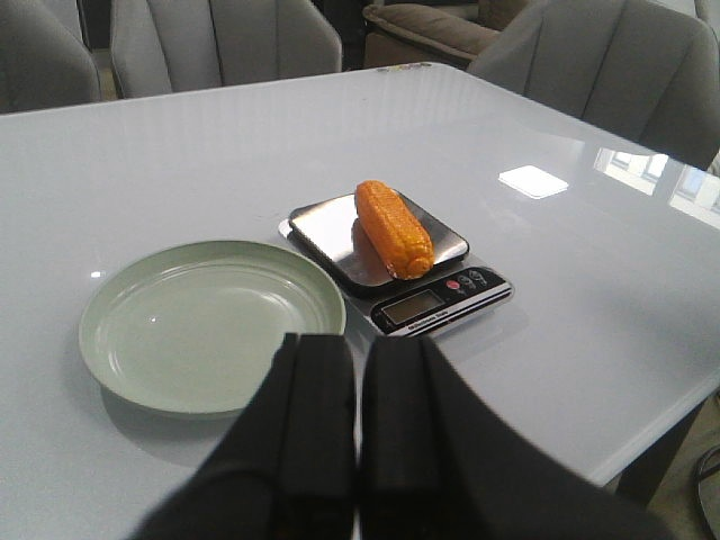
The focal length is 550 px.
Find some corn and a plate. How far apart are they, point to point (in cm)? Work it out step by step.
Corn: pixel (401, 241), depth ≈ 45.4 cm
Plate: pixel (183, 331), depth ≈ 44.0 cm
Offset across the image ≈ 18.8 cm
Depth offset = 45.4 - 44.0 = 1.4 cm
Distance = sqrt(offset across the image^2 + depth offset^2) = sqrt(18.8^2 + 1.4^2) = 18.9 cm
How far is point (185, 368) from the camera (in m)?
0.41
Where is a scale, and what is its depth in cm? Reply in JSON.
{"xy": [461, 286], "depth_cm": 49.6}
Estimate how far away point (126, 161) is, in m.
0.69
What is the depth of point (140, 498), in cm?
33.3
